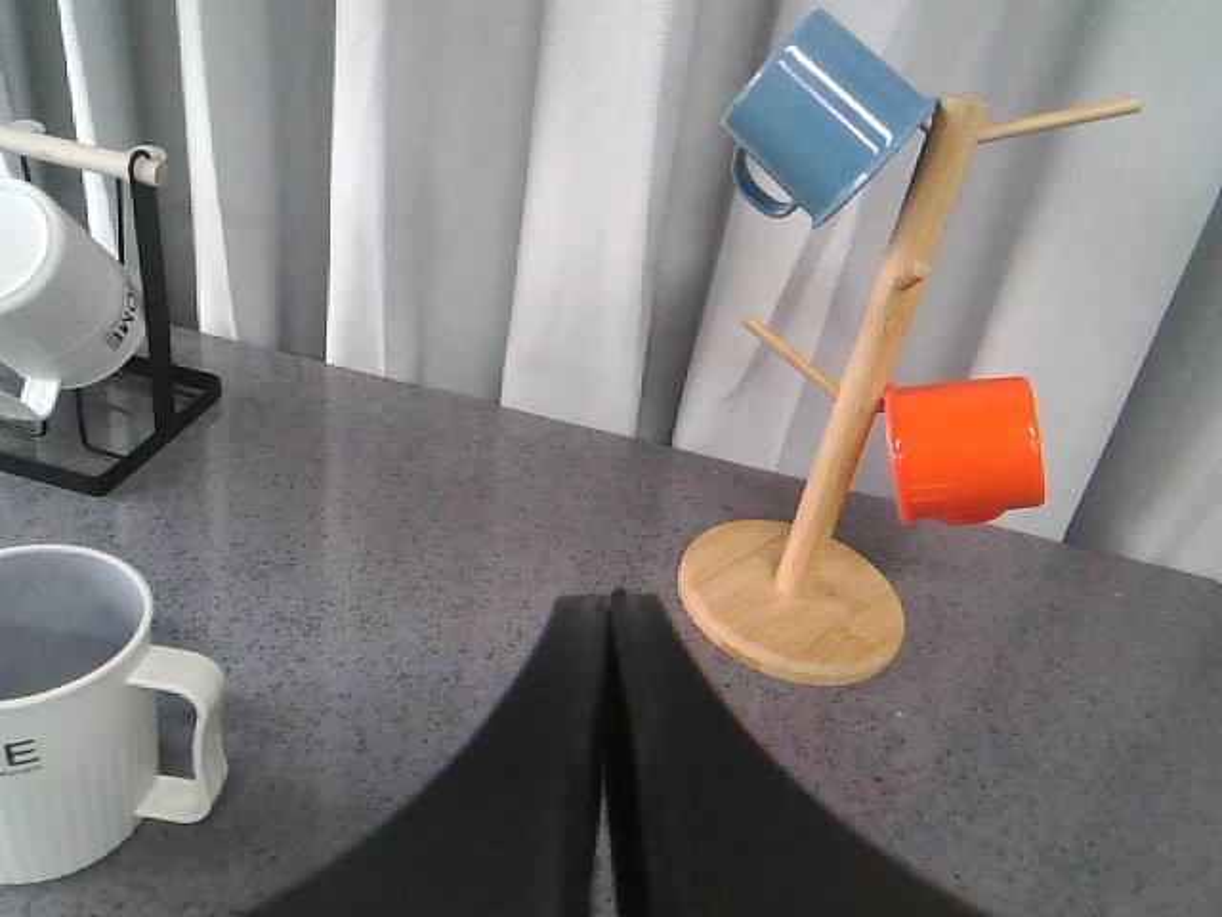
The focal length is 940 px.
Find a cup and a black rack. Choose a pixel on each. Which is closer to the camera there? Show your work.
Cup: at (58, 705), depth ≈ 30.5 cm
Black rack: at (155, 396), depth ≈ 57.7 cm
Comparison: 30.5 < 57.7
Closer to the camera: cup
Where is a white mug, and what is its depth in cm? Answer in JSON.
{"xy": [69, 300], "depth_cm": 47.2}
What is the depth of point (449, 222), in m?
0.675
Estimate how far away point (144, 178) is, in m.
0.499
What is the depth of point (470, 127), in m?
0.641
